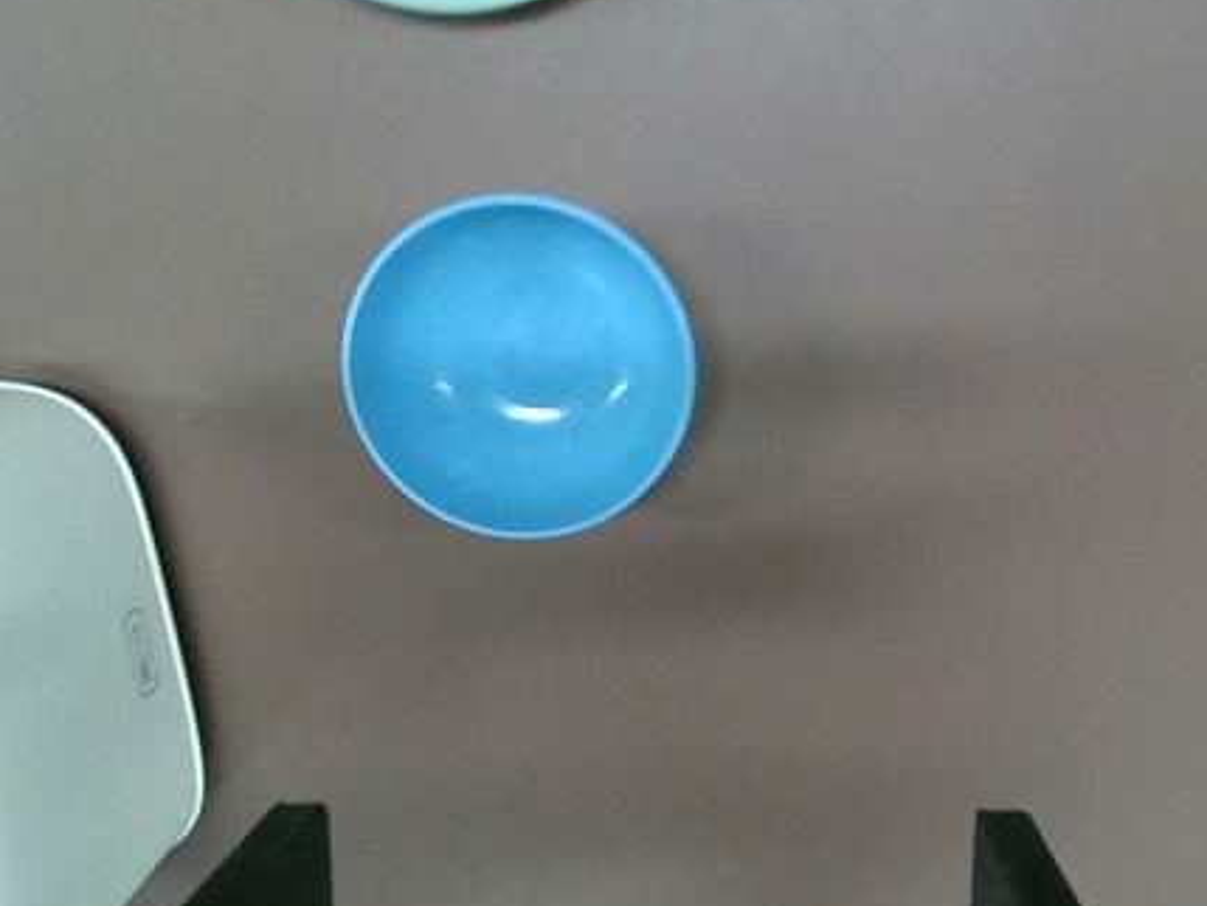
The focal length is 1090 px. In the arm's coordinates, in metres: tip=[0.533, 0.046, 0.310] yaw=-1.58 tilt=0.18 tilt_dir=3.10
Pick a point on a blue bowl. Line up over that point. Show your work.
Blue bowl: at (521, 364)
Where the gripper would land: (705, 365)
Gap right in the picture ≈ -0.078 m
Gap up in the picture ≈ 0.003 m
Picture right, in the arm's axes = (cos(yaw), sin(yaw)) = (cos(-1.58), sin(-1.58)) = (-0.009, -1.000)
Picture up, in the arm's axes = (-sin(yaw), cos(yaw)) = (1.000, -0.009)
Move = gap right × picture right + gap up × picture up = -0.078 × (-0.009, -1.000) + 0.003 × (1.000, -0.009) = (0.004, 0.078) m
Goal = tip + move = (0.533, 0.046) + (0.004, 0.078) = (0.537, 0.124) m
Distance to move = √(0.004² + 0.078²) = 0.078 m
Already lined up (within 0.02 m)? 0.078 ≥ 0.02, so no
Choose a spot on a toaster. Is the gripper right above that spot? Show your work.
Toaster: at (7, 730)
Where the gripper would land: (705, 365)
Gap right in the picture ≈ -0.237 m
Gap up in the picture ≈ -0.092 m
Picture right, in the arm's axes = (cos(yaw), sin(yaw)) = (cos(-1.58), sin(-1.58)) = (-0.009, -1.000)
Picture up, in the arm's axes = (-sin(yaw), cos(yaw)) = (1.000, -0.009)
Move = gap right × picture right + gap up × picture up = -0.237 × (-0.009, -1.000) + (-0.092) × (1.000, -0.009) = (-0.090, 0.238) m
Goal = tip + move = (0.533, 0.046) + (-0.090, 0.238) = (0.443, 0.284) m
Distance to move = √((-0.090)² + 0.238²) = 0.254 m
Lined up (within 0.02 m)? 0.254 ≥ 0.02, so no
